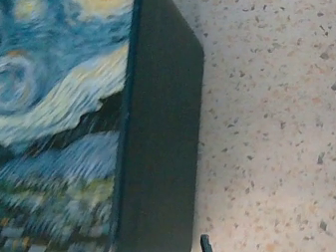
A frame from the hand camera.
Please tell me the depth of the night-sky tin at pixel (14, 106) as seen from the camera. 0.155 metres
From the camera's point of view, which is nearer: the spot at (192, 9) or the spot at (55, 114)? The spot at (55, 114)
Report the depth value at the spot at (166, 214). 0.163 metres
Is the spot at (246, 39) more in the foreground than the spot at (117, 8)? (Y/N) N
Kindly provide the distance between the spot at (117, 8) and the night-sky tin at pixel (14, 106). 0.053 metres
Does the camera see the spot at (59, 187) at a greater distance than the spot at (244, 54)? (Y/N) N
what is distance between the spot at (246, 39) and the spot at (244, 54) 0.008 metres
